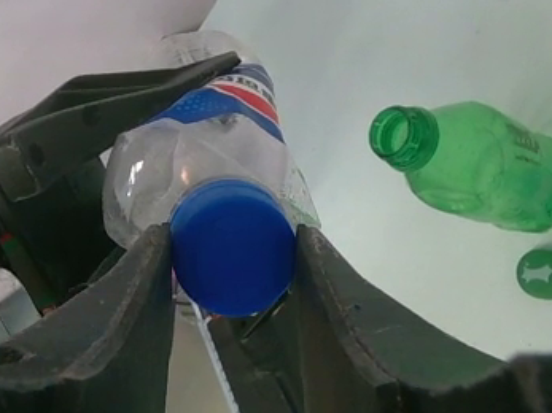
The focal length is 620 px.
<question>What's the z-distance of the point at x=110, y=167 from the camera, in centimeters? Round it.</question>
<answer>19 cm</answer>
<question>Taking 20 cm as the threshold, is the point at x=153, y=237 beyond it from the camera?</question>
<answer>no</answer>
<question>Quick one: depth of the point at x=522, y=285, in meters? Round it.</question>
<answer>0.39 m</answer>
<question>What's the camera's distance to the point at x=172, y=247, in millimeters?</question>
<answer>143 mm</answer>
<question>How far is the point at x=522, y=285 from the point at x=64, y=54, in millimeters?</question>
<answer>601 mm</answer>
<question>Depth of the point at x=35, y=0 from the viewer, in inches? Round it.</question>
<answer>27 in</answer>
